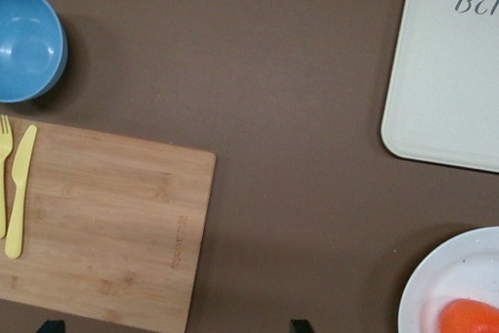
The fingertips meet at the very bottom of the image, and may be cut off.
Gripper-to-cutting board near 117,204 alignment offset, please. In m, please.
0.097 m to the left, then 0.010 m up

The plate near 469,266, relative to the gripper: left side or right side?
right

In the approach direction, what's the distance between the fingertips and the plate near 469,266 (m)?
roughly 0.289 m

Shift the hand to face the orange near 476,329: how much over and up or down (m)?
0.311 m to the right, then 0.118 m down

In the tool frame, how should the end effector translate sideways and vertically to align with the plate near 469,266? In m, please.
0.335 m to the right, then 0.062 m down

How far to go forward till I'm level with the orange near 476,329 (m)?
roughly 0.239 m

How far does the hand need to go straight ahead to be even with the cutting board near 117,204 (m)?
roughly 0.314 m

